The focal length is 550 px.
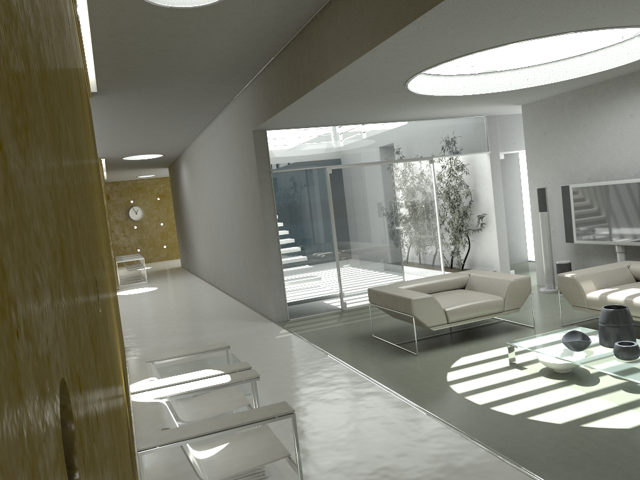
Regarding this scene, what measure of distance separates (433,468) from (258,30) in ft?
13.4

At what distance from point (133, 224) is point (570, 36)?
736 inches

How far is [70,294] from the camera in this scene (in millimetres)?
650

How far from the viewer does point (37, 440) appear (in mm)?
314

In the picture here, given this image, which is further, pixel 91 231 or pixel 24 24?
pixel 91 231

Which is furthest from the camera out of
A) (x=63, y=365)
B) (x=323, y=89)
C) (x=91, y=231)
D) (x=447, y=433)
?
(x=323, y=89)

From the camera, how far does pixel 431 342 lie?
5888 mm

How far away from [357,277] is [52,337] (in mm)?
7824

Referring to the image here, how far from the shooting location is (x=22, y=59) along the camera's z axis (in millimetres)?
501

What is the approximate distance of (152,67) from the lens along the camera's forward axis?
20.1 ft

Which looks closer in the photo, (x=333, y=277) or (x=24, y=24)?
(x=24, y=24)

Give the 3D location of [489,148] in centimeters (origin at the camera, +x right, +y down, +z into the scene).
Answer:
(275, -149, 902)

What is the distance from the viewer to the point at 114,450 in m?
1.12

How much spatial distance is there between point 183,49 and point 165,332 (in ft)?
13.7

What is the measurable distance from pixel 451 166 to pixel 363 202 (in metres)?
2.24

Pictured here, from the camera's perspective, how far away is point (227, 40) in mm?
5481

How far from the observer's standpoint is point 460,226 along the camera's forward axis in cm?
942

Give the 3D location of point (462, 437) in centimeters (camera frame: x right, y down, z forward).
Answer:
(92, 128, 359)

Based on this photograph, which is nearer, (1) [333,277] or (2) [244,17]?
(2) [244,17]

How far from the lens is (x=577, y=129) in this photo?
24.0 feet

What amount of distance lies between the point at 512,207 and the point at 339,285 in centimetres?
350

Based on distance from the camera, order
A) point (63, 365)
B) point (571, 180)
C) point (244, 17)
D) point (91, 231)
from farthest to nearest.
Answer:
point (571, 180)
point (244, 17)
point (91, 231)
point (63, 365)

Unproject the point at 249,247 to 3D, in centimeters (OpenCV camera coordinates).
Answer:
(-112, 11, 877)
